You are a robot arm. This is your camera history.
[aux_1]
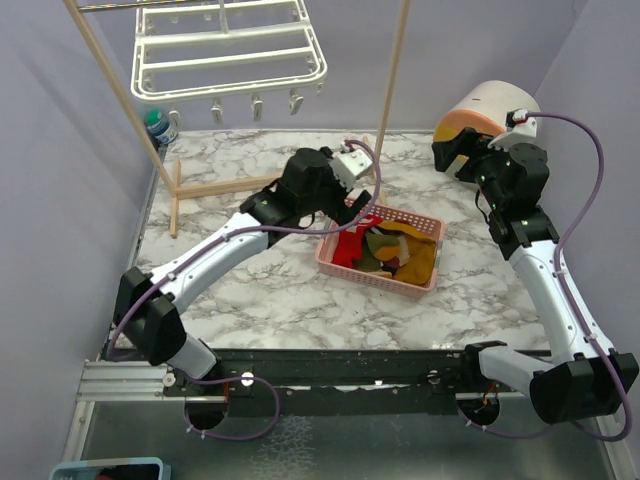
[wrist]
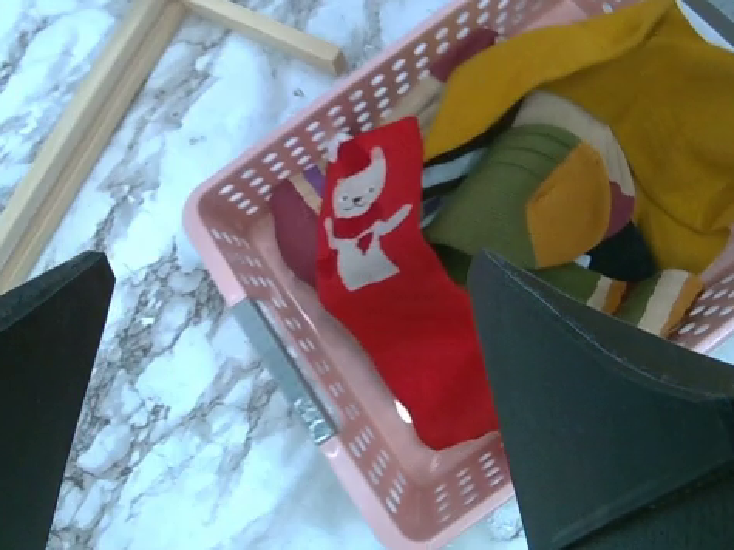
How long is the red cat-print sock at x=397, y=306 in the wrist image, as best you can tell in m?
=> Around 0.183m.
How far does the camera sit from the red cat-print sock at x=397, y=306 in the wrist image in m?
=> Around 0.320m.
